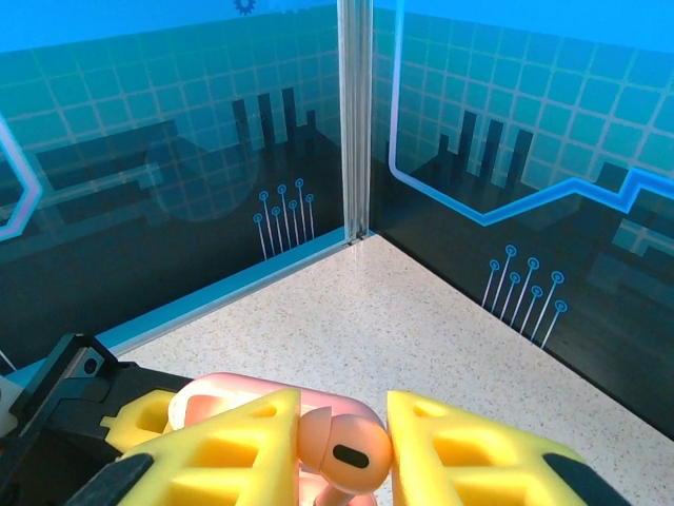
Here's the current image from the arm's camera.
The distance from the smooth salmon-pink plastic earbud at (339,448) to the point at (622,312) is 53.7 centimeters.
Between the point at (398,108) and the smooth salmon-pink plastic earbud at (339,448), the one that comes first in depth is the smooth salmon-pink plastic earbud at (339,448).
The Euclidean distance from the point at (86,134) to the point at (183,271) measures 26.7 centimeters.
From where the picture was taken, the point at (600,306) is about 51.4 centimeters away.
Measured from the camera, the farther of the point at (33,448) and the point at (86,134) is the point at (86,134).
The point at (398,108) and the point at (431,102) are 7.3 centimeters apart.
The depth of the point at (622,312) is 49.3 centimeters.
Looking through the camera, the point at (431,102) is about 61.5 centimeters away.
